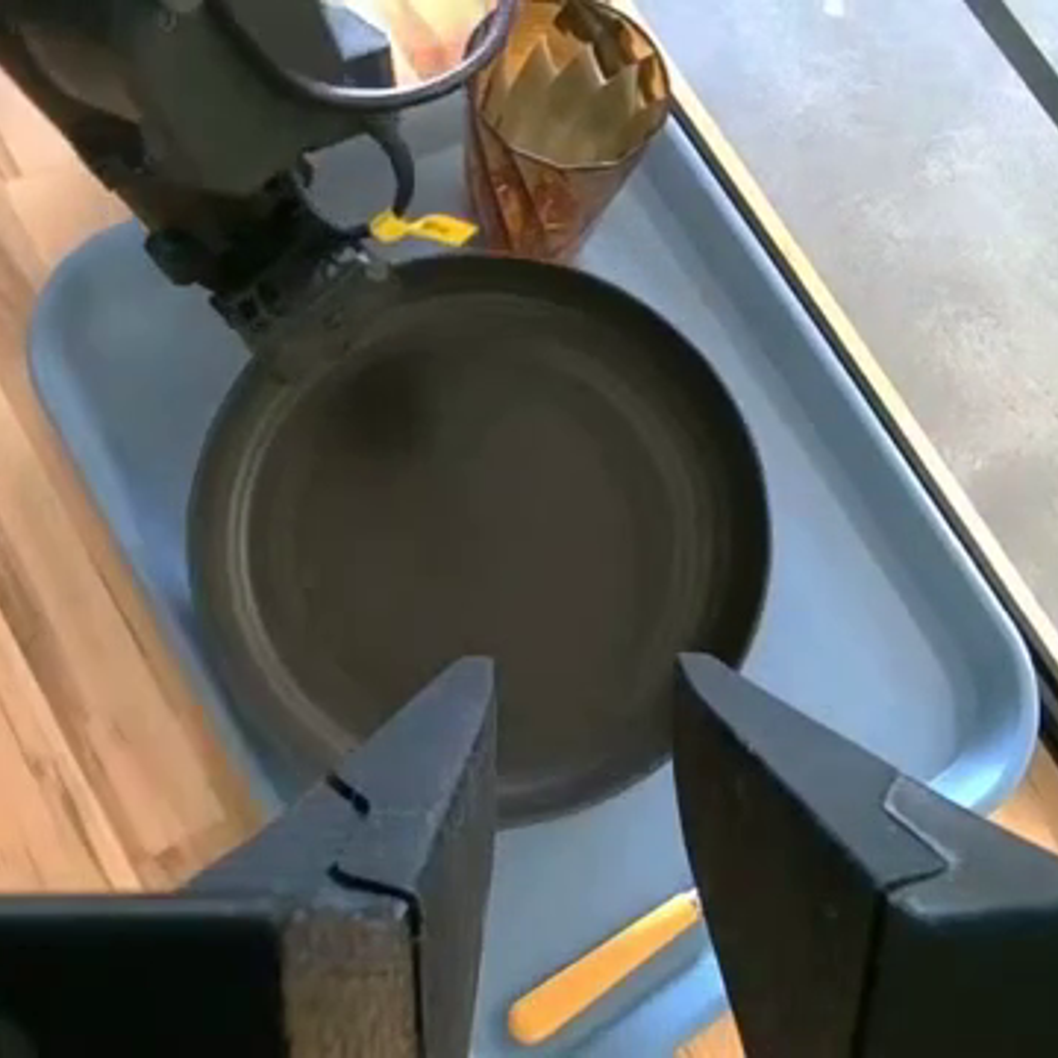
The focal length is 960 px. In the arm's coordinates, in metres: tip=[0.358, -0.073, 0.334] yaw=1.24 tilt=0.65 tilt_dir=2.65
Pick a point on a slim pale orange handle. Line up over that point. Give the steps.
Slim pale orange handle: pixel (592, 974)
Spot straight below the gripper: (440, 776)
Gap right in the image ≈ 0.068 m
Gap up in the image ≈ -0.085 m
Image right, in the arm's axes = (cos(yaw), sin(yaw)) = (cos(1.24), sin(1.24)) = (0.325, 0.946)
Image up, in the arm's axes = (-sin(yaw), cos(yaw)) = (-0.946, 0.325)
Move = gap right · image right + gap up · image up = 0.068 · (0.325, 0.946) + (-0.085) · (-0.946, 0.325) = (0.103, 0.037) m
Target = tip + move = (0.358, -0.073) + (0.103, 0.037) = (0.461, -0.036) m
Distance to move = √(0.103² + 0.037²) = 0.109 m
Already lined up (within 0.02 m)? 0.109 ≥ 0.02, so no
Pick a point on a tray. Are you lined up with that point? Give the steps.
Tray: pixel (886, 648)
Spot straight below the gripper: (440, 776)
Gap right in the image ≈ 0.224 m
Gap up in the image ≈ 0.064 m
Image right, in the arm's axes = (cos(yaw), sin(yaw)) = (cos(1.24), sin(1.24)) = (0.325, 0.946)
Image up, in the arm's axes = (-sin(yaw), cos(yaw)) = (-0.946, 0.325)
Move = gap right · image right + gap up · image up = 0.224 · (0.325, 0.946) + 0.064 · (-0.946, 0.325) = (0.012, 0.233) m
Target = tip + move = (0.358, -0.073) + (0.012, 0.233) = (0.370, 0.160) m
Distance to move = √(0.012² + 0.233²) = 0.233 m
Lined up (within 0.02 m)? 0.233 ≥ 0.02, so no
